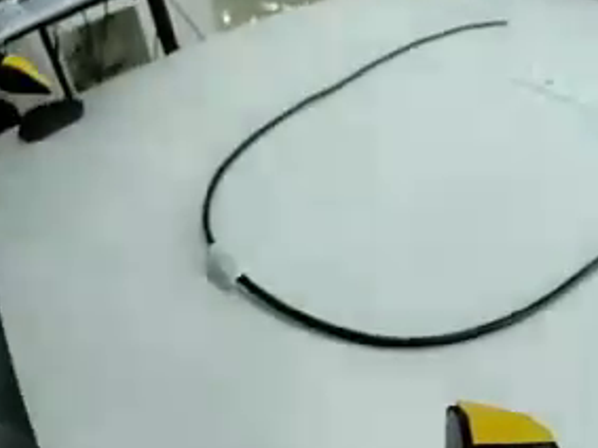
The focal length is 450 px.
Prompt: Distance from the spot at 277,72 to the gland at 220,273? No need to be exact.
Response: 12 in

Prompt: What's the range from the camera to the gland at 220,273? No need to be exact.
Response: 11 in

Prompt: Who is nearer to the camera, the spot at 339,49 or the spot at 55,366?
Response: the spot at 55,366

